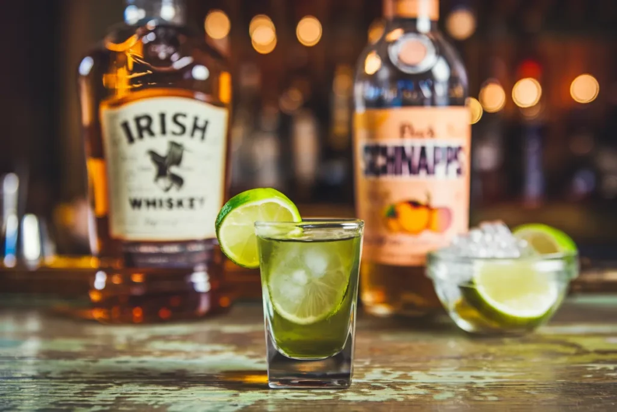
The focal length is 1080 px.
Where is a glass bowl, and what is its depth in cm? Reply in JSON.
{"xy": [502, 289], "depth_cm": 58.8}
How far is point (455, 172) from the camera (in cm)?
65.9
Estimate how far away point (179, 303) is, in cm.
66.7
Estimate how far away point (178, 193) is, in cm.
65.4
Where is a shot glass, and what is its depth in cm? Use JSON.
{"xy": [310, 300], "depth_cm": 51.6}
